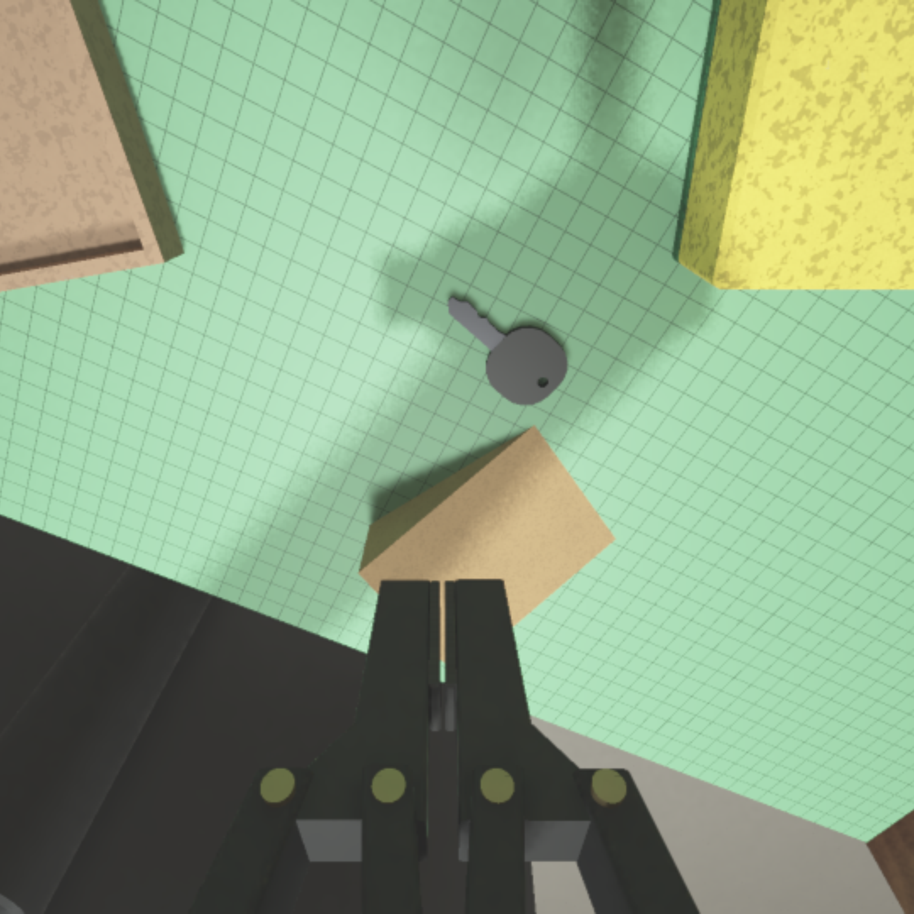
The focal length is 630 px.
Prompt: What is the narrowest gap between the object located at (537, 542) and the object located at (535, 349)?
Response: About 1.0 cm.

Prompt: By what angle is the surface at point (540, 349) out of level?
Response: About 0°.

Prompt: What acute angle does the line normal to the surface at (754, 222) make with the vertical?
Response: About 0°.

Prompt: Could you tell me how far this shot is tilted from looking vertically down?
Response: About 28°.

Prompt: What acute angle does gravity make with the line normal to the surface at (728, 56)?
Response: About 90°.

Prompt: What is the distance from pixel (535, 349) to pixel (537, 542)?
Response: About 7.7 cm.

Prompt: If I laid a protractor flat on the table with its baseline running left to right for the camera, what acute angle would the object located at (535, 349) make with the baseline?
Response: About 42°.

